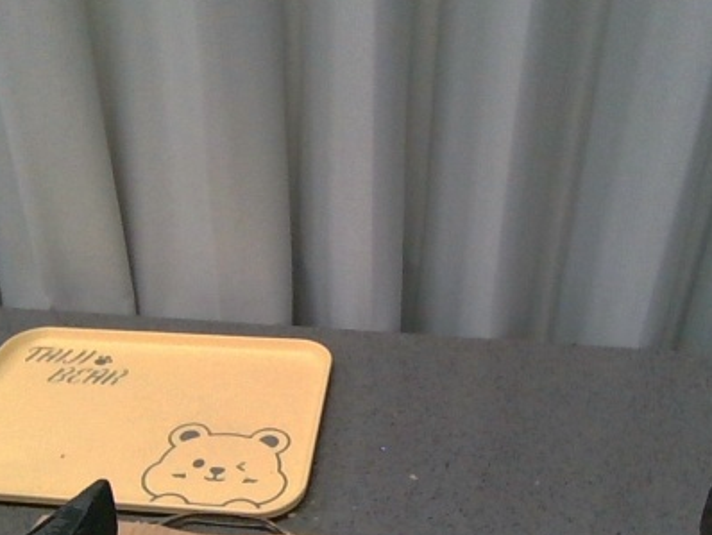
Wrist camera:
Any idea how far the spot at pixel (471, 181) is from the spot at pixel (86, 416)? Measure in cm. 39.9
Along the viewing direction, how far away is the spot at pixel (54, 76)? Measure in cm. 61.8
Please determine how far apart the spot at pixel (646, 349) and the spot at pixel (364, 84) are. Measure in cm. 36.9
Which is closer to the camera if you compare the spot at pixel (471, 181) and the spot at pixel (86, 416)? spot at pixel (86, 416)
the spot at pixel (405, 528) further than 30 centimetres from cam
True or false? true
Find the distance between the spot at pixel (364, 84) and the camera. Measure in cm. 62.3
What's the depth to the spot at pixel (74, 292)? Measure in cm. 72.9
